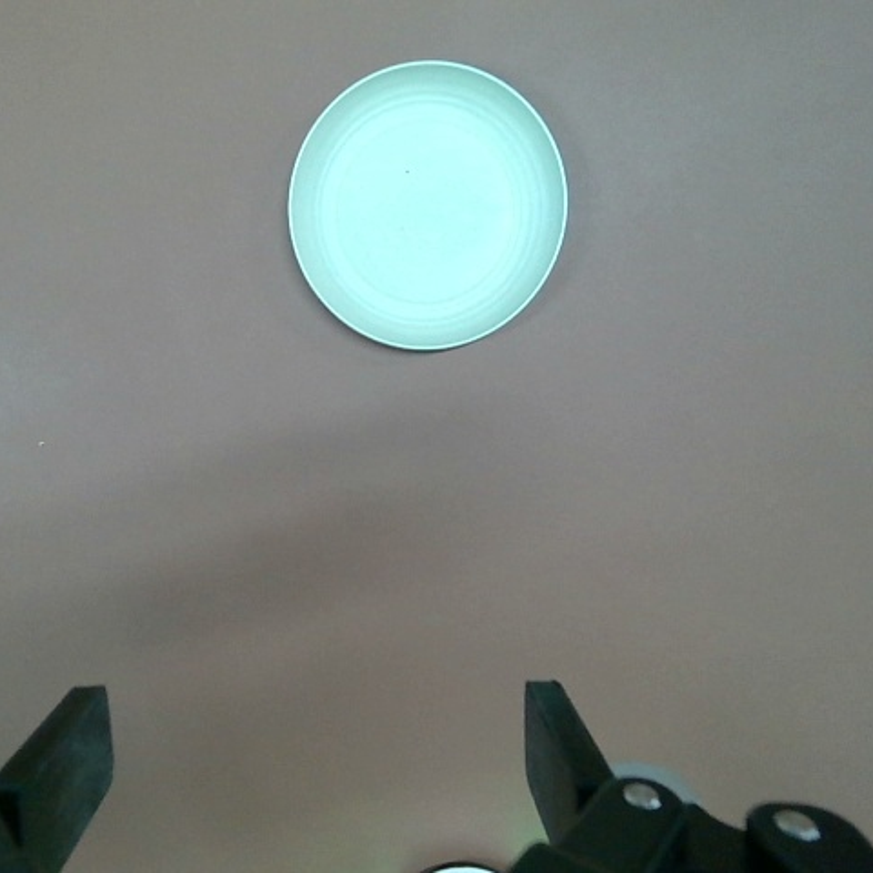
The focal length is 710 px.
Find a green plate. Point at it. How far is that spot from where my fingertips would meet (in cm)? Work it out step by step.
Where the fingertips would meet: at (318, 695), depth: about 16.4 cm
Green plate: at (428, 206), depth: about 58.1 cm
Ahead = object depth - fingertip depth = 58.1 - 16.4 = 41.7 cm
Right of the fingertips: about 6.4 cm
Down from the fingertips: about -25.2 cm
Distance = sqrt(ahead^2 + right^2 + down^2) = sqrt(41.7^2 + 6.4^2 + (-25.2)^2) = 49.1 cm
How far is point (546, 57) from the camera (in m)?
0.559
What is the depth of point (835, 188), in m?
0.566
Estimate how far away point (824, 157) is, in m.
0.563
